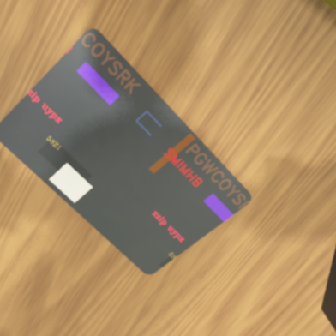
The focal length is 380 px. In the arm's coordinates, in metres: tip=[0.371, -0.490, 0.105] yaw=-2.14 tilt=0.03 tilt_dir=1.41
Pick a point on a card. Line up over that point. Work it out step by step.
Card: at (121, 155)
Spot straight below the gripper: (131, 170)
Offset right in the image ~ -0.004 m
Offset up in the image ~ 0.006 m
Image right, in the arm's axes = (cos(yaw), sin(yaw)) = (cos(-2.14), sin(-2.14)) = (-0.539, -0.842)
Image up, in the arm's axes = (-sin(yaw), cos(yaw)) = (0.842, -0.539)
Move = offset right * image right + offset up * image up = -0.004 * (-0.539, -0.842) + 0.006 * (0.842, -0.539) = (0.007, 0.000) m
New position = tip + move = (0.371, -0.490) + (0.007, 0.000) = (0.378, -0.490) m
Length of the move = sqrt(0.007**2 + 0.000**2) = 0.007 m
Lined up before the move (within 0.02 m)? 0.007 < 0.02, so yes
